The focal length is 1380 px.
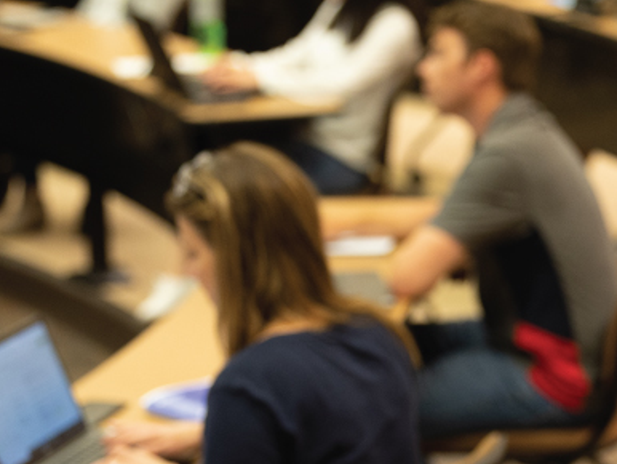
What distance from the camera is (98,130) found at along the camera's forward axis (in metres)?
4.93

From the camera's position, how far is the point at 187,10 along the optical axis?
6583 millimetres

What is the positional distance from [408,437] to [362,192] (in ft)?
7.75

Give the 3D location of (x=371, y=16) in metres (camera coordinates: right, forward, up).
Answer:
(0.21, 4.56, 0.70)

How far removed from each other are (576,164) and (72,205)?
3860 mm

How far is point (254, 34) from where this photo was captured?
22.4 ft

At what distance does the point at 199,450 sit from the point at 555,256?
1016 millimetres

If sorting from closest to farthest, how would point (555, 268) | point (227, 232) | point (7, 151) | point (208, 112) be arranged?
point (227, 232), point (555, 268), point (208, 112), point (7, 151)

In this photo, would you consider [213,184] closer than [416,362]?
Yes

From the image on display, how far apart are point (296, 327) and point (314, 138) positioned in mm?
2357

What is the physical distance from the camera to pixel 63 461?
2.34 meters

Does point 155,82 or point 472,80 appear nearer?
point 472,80

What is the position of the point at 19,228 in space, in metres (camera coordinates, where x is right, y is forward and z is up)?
(-1.23, 6.10, 0.01)

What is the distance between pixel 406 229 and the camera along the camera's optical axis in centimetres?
350

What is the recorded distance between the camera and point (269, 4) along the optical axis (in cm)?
667

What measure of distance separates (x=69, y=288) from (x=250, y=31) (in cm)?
207

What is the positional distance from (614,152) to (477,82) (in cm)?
186

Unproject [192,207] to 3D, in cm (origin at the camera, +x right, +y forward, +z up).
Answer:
(-19, 228, 4)

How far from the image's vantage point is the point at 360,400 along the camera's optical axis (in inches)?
83.8

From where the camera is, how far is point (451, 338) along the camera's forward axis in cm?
330

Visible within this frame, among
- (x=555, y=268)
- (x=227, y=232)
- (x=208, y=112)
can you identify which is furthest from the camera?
(x=208, y=112)

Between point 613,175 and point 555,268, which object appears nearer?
point 555,268

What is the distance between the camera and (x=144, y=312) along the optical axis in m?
3.72
